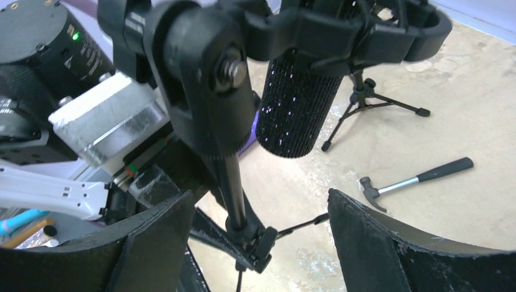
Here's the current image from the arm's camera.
Would moving the gripper left take it away from the hammer at [461, 164]? Yes.
Does shifting the gripper rightward move it away from the stand at [364, 86]? No.
If the robot picked up the hammer at [461, 164], which way would it have to carry it in the image to reach the stand at [364, 86], down or up? up
Determine whether a 0.18 m forward translation of the gripper moves the fingertips beyond the point level with the stand at [364, 86]. No.
i'm wondering: would 0.42 m forward leave the fingertips short of the hammer at [461, 164]? No.
